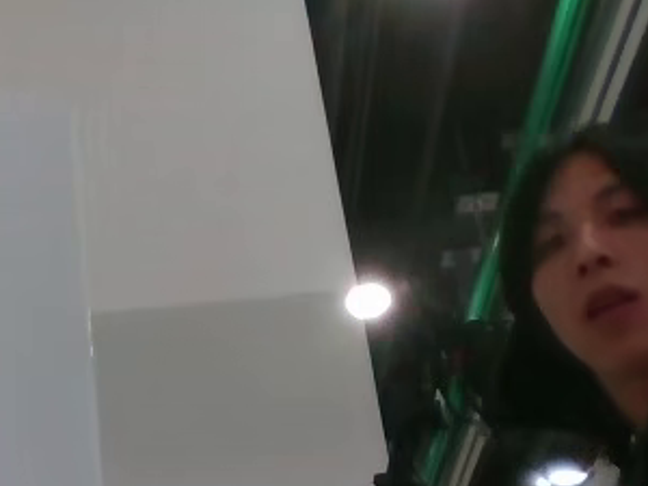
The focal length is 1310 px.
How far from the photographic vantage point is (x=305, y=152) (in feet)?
7.922

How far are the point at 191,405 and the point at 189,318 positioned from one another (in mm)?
168

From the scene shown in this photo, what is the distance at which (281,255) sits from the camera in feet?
7.481

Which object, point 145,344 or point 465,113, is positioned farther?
point 465,113

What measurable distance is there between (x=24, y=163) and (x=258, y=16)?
162.8cm

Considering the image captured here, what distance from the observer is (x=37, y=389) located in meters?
0.913

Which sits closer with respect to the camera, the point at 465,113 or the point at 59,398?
the point at 59,398

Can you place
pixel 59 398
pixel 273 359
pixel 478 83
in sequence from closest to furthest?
pixel 59 398, pixel 273 359, pixel 478 83

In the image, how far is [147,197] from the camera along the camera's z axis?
2.357 meters

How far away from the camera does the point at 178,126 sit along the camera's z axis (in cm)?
244.8

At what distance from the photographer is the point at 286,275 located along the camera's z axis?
2258 mm

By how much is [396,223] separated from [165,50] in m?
2.601

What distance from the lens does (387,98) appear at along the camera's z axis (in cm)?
454.1

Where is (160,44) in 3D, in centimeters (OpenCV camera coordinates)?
(-31.4, -38.2, 256.1)

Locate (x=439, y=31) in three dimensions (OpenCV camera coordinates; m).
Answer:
(0.365, -0.672, 4.296)

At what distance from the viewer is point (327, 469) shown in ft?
6.638

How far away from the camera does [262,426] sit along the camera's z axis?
2.065 metres

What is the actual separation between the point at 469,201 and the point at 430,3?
3.207 feet

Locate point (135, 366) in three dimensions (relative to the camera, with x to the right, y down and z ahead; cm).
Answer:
(-31.1, 20.2, 214.3)

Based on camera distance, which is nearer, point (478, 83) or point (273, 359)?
point (273, 359)

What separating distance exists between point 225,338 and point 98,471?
1285mm

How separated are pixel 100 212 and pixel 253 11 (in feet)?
1.790

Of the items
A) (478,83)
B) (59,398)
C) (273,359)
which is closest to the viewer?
(59,398)
